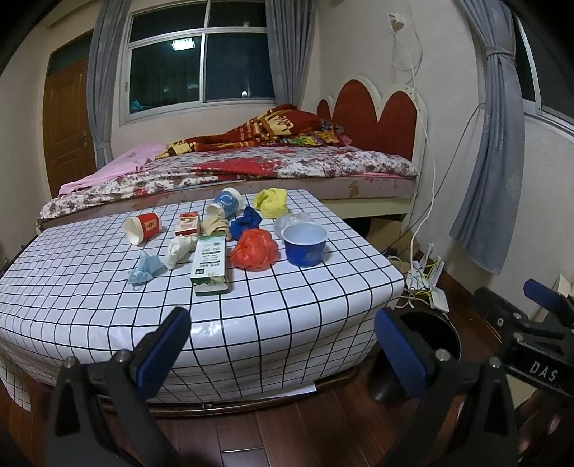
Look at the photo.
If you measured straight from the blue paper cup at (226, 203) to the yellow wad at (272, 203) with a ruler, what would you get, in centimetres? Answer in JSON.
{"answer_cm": 11.3}
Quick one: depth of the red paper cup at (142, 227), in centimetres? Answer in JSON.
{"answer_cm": 43.2}
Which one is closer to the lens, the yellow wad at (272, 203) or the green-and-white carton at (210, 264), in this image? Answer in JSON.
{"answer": "green-and-white carton"}
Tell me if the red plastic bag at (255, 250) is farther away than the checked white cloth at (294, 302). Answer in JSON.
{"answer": true}
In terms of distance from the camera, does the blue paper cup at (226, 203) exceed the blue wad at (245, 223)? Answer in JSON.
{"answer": true}
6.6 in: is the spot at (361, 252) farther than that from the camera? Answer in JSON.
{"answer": true}
